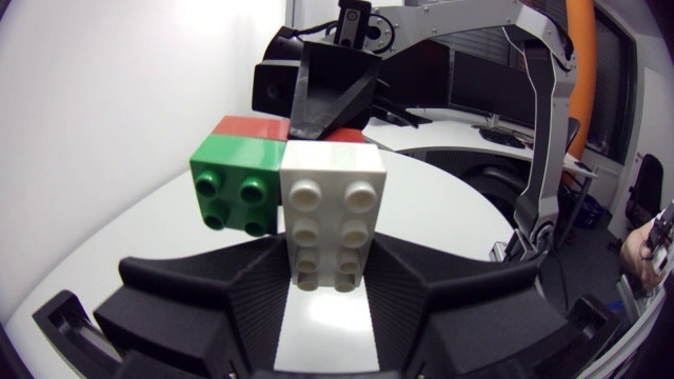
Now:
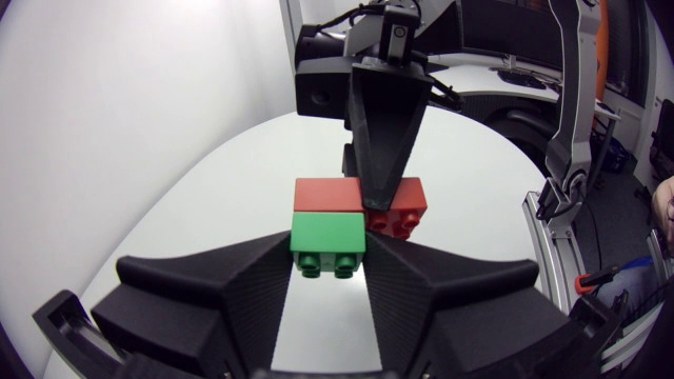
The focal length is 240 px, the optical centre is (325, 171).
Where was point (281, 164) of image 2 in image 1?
hidden
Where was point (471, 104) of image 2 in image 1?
[449, 159]
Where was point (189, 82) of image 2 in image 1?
[184, 94]
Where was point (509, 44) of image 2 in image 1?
[494, 104]
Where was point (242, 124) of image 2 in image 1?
hidden
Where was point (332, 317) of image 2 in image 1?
[296, 340]
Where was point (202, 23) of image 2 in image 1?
[209, 39]
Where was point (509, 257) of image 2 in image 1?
hidden
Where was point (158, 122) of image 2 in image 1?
[149, 127]
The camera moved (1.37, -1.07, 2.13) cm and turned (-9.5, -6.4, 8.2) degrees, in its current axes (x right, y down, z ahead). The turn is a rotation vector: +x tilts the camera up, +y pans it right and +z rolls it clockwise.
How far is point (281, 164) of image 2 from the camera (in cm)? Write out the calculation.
Match in image 1: hidden, so can't triangulate
Estimated depth: about 59.9 cm
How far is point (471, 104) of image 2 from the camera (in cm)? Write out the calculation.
Match in image 1: (449, 159)
Lens distortion: too large to triangulate
Estimated depth: about 120.1 cm
